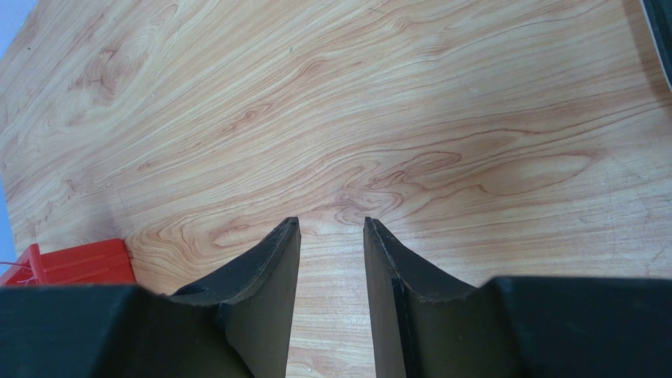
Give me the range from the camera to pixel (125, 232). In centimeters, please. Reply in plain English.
The distance from the camera to pixel (125, 232) is 36 cm.
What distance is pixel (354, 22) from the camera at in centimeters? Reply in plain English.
Pixel (354, 22) lies at roughly 19 cm from the camera.
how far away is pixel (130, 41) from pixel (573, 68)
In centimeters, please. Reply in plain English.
Between pixel (573, 68) and pixel (130, 41), the distance is 36 cm.
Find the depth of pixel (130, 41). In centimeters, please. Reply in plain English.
Seen from the camera, pixel (130, 41) lies at a depth of 32 cm.
